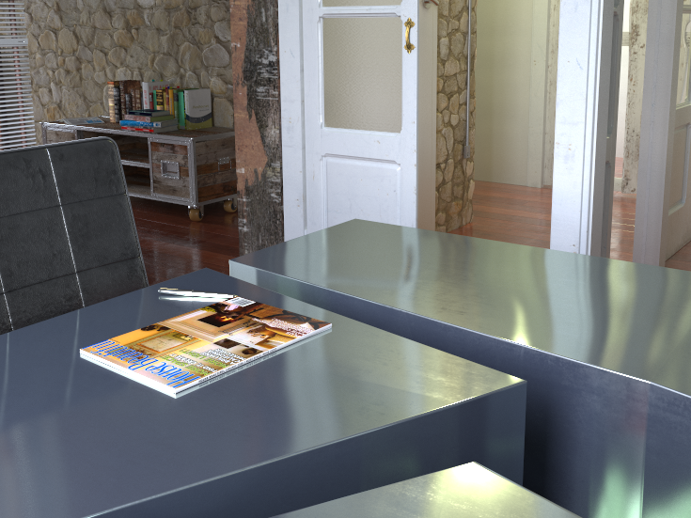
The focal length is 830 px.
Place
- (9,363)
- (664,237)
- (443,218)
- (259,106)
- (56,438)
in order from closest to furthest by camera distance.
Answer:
1. (56,438)
2. (9,363)
3. (259,106)
4. (664,237)
5. (443,218)

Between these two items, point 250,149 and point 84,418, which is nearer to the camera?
point 84,418

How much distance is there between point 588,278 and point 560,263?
103 millimetres

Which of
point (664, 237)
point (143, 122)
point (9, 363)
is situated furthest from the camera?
point (143, 122)

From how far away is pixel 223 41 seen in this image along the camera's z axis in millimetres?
5032

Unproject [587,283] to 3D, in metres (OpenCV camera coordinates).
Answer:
(0.44, 0.04, 1.51)

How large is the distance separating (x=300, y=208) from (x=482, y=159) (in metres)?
2.92

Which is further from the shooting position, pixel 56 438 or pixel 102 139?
pixel 102 139

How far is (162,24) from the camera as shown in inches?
209

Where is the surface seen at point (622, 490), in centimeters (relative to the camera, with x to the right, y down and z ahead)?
(38, 32, 117)

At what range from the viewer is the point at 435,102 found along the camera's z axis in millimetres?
4181

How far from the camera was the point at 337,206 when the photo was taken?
322 cm

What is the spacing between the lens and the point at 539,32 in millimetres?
5444

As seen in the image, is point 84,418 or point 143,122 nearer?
point 84,418

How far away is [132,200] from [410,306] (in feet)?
14.2

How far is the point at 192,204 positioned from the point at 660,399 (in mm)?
3872

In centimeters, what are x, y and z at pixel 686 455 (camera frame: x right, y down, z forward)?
(44, 25, 108)

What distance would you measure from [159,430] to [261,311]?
397mm

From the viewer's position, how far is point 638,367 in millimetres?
1151

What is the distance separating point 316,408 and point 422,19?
10.6ft

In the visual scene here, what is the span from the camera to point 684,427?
42.5 inches

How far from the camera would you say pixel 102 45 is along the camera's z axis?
572 centimetres

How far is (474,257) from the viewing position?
5.53 ft
